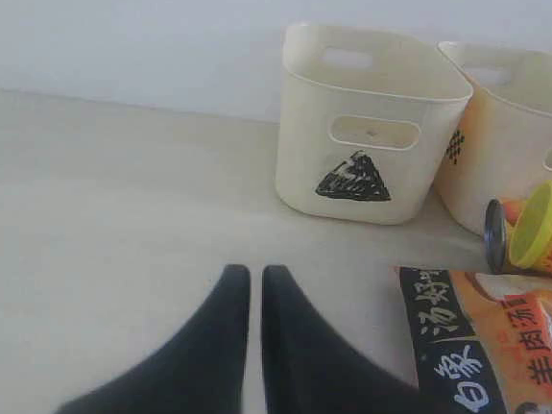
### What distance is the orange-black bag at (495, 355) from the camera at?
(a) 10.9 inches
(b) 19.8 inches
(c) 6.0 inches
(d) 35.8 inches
a

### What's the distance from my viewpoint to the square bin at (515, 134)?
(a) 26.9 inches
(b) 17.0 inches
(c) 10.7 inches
b

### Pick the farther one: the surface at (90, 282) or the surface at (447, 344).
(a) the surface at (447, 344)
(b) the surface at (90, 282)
b

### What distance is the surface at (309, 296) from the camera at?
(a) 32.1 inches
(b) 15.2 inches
b

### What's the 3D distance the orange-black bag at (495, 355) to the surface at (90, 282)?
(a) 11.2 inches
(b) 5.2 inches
a

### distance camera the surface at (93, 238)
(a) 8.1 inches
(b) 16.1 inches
b

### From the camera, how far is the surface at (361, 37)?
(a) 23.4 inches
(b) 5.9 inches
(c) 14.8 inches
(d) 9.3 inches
a

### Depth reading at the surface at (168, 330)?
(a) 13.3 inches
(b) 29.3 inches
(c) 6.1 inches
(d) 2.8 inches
a

